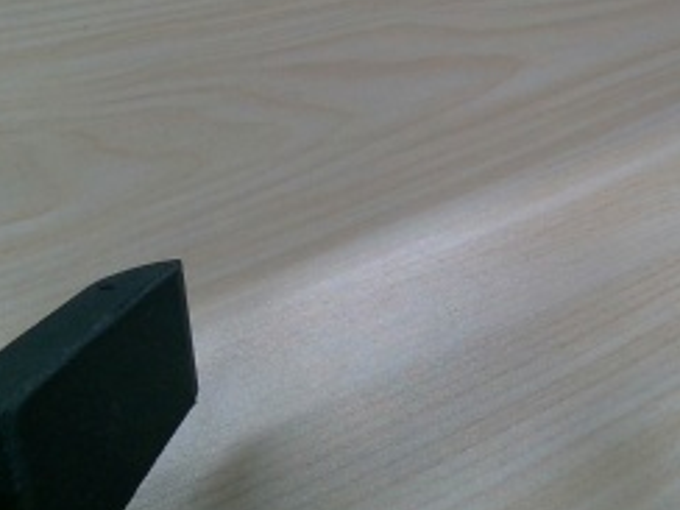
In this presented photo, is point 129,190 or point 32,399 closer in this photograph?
point 32,399

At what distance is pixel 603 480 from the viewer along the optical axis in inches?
5.40

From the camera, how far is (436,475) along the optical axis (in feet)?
0.459

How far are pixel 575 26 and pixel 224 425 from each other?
7.88 inches

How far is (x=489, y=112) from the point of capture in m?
0.206

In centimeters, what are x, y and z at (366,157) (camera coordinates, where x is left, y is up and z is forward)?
(-0.9, 3.1, 19.4)

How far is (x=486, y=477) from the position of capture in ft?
0.456

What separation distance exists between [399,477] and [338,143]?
0.346 ft

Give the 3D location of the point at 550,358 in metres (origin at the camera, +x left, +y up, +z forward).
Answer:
(-0.056, -0.027, 0.155)

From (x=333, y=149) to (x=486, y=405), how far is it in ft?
0.309

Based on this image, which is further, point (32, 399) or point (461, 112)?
point (461, 112)

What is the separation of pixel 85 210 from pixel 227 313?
2.09 inches

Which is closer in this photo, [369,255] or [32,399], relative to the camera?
[32,399]

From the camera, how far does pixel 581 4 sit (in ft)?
0.796

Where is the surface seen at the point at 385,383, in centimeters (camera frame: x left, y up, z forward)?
(-1.2, -3.2, 15.3)

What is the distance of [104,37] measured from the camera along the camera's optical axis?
0.740ft

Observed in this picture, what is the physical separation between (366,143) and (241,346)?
0.078m

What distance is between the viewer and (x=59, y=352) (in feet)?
0.247

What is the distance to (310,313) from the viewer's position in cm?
16.4

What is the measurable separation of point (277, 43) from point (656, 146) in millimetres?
141

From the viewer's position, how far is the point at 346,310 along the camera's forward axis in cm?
16.4
